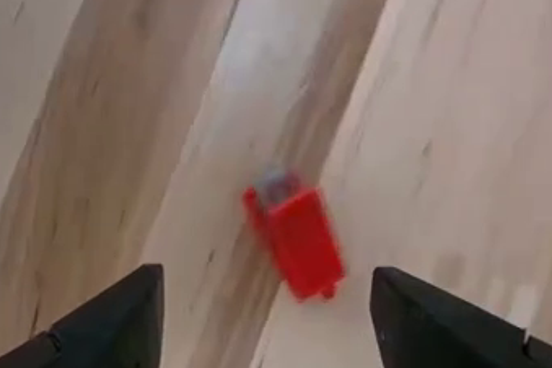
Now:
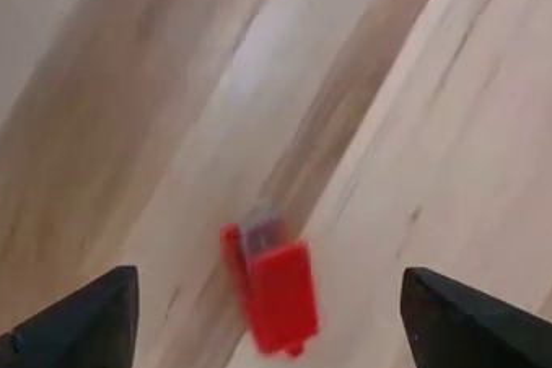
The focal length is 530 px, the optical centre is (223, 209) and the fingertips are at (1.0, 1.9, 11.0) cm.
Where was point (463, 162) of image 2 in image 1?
[467, 91]
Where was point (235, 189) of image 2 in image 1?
[250, 150]
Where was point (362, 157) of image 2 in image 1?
[366, 102]
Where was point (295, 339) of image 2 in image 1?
[325, 282]
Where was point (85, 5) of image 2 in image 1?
[87, 7]
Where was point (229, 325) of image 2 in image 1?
[265, 275]
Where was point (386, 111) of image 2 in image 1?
[384, 55]
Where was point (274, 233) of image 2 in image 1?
[290, 187]
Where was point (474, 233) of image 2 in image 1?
[490, 157]
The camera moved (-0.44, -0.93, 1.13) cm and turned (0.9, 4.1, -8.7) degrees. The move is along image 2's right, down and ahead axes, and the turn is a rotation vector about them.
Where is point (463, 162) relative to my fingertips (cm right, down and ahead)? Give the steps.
Match in image 1: (467, 91)
Lens distortion: small
Without the rotation = (467, 91) rotated by (-0.9, -4.1, 8.7) degrees = (436, 137)
Shift in x = 436 - 463 = -27 px
Pixels from centre = 436 - 223 = 213 px
Depth = (focal length * move right - pixels from centre * move ahead) / shift = (530 * (-0.44) - 213 * 1.13) / (-27) = (-233.2 - 240.69) / (-27) = -473.89 / (-27) = 17.6 cm
Right of the camera = (x - centre x) * depth / focal length = (463 - 223) * 17.6 / 530 = 8.0 cm
Down from the camera = (y - centre y) * depth / focal length = (162 - 209) * 17.6 / 530 = -1.6 cm
Offset = (right, down, depth) - fingertips = (8.0, -1.6, 17.6) - (1.0, 1.9, 11.0) = (7.0, -3.5, 6.6) cm
Between the fingers? no
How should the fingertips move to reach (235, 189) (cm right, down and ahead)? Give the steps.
Match in image 1: (250, 150)
Lens distortion: small
Without the rotation = (250, 150) rotated by (-0.9, -4.1, 8.7) degrees = (220, 160)
Shift in y = 160 - 189 = -29 px
Pixels from centre = 160 - 209 = -49 px
Depth = (focal length * move down - pixels from centre * move ahead) / shift = (530 * (-0.93) - (-49) * 1.13) / (-29) = (-492.9 - (-55.37)) / (-29) = -437.53 / (-29) = 15.1 cm
Right of the camera = (x - centre x) * depth / focal length = (235 - 223) * 15.1 / 530 = 0.3 cm
Down from the camera = (y - centre y) * depth / focal length = (189 - 209) * 15.1 / 530 = -0.6 cm
Offset = (right, down, depth) - fingertips = (0.3, -0.6, 15.1) - (1.0, 1.9, 11.0) = (-0.7, -2.5, 4.1) cm
Between the fingers? no
